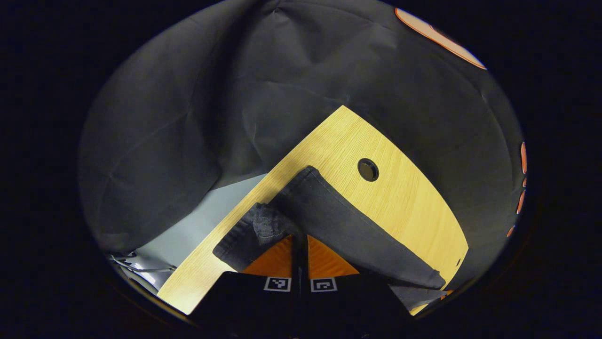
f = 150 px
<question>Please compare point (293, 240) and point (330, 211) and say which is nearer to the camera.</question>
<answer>That's point (293, 240).</answer>
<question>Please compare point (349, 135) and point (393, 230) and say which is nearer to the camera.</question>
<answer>That's point (393, 230).</answer>
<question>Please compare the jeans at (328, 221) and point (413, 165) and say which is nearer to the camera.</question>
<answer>That's the jeans at (328, 221).</answer>
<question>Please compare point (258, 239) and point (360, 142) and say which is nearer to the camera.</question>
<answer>That's point (258, 239).</answer>
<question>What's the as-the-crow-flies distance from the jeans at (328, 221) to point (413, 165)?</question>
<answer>Close to 30.5cm.</answer>
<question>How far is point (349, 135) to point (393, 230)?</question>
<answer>It comes to 24.9cm.</answer>
